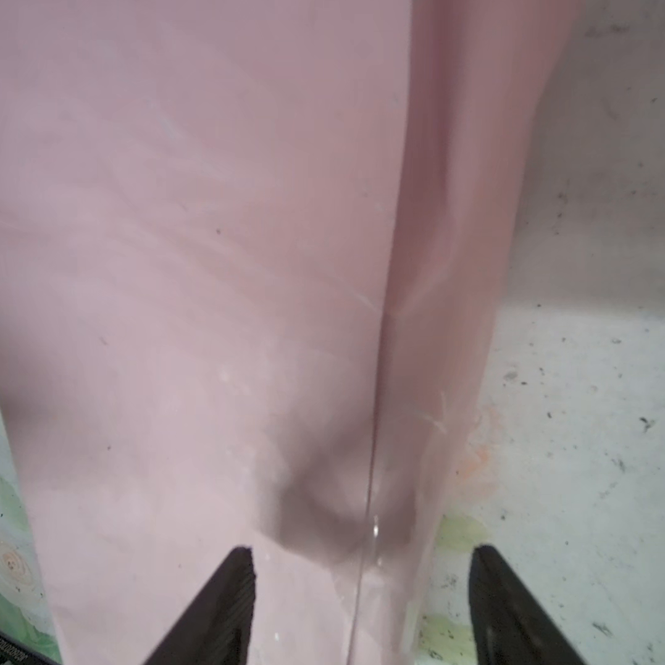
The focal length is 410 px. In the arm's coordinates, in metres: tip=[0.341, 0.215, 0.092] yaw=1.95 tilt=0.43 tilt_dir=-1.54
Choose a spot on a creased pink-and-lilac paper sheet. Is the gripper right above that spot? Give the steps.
Creased pink-and-lilac paper sheet: pixel (231, 134)
Going straight down, the gripper lands at: (373, 541)
Error right in the picture: about -0.023 m
Error up in the picture: about 0.086 m
Picture right, in the arm's axes = (cos(yaw), sin(yaw)) = (cos(1.95), sin(1.95)) = (-0.370, 0.929)
Picture up, in the arm's axes = (-sin(yaw), cos(yaw)) = (-0.929, -0.370)
Move = error right * picture right + error up * picture up = -0.023 * (-0.370, 0.929) + 0.086 * (-0.929, -0.370) = (-0.071, -0.053) m
New position = tip + move = (0.341, 0.215) + (-0.071, -0.053) = (0.270, 0.162) m
Distance to move = sqrt((-0.071)^2 + (-0.053)^2) = 0.089 m
Lined up (within 0.02 m)? 0.089 >= 0.02, so no
